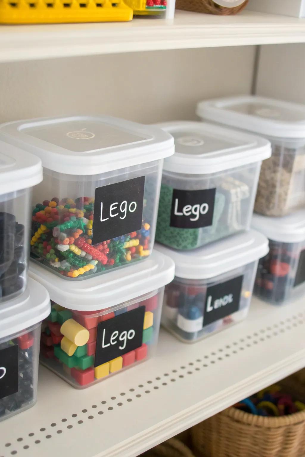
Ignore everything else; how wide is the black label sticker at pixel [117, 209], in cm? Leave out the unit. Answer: 5.8
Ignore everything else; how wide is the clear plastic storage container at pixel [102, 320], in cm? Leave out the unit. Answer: 15.7
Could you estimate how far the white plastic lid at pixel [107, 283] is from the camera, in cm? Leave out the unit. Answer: 89.4
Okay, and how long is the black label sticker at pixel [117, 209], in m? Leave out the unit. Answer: 0.087
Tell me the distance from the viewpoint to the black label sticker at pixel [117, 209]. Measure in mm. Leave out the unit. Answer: 876
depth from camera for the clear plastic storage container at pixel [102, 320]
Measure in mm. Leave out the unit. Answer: 898
